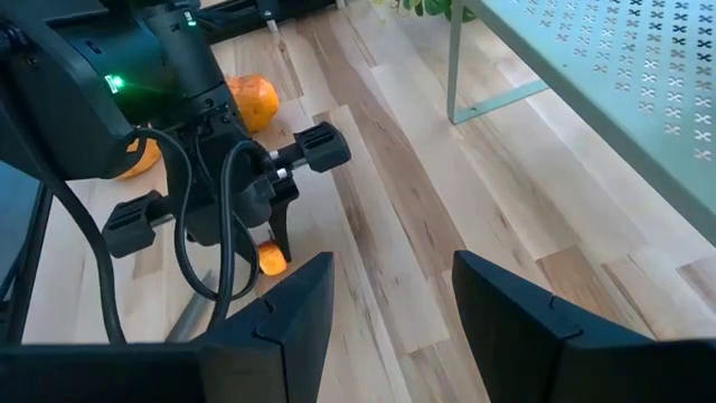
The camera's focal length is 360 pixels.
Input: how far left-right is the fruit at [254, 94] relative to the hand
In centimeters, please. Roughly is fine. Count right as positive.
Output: -13
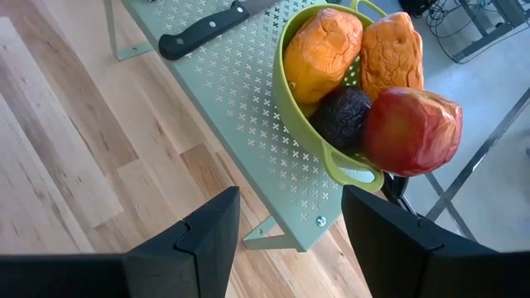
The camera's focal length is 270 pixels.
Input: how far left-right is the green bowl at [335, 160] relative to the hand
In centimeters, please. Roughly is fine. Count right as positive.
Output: 3
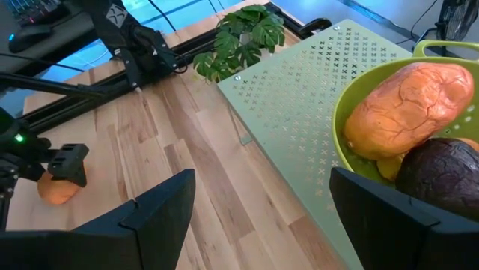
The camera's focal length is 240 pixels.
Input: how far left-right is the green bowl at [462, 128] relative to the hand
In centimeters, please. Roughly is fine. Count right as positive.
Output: 18
